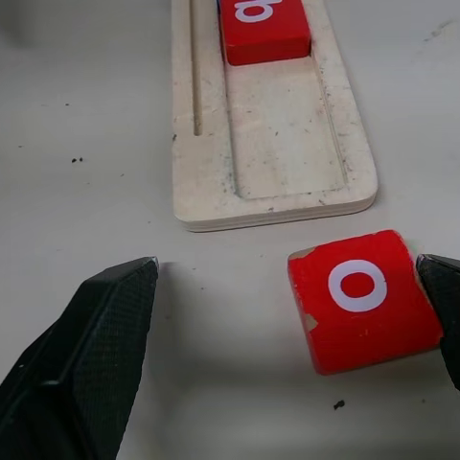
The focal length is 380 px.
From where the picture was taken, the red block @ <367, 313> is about 89 mm away.
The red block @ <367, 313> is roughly 30 mm across.
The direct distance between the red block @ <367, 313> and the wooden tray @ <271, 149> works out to 60 mm.
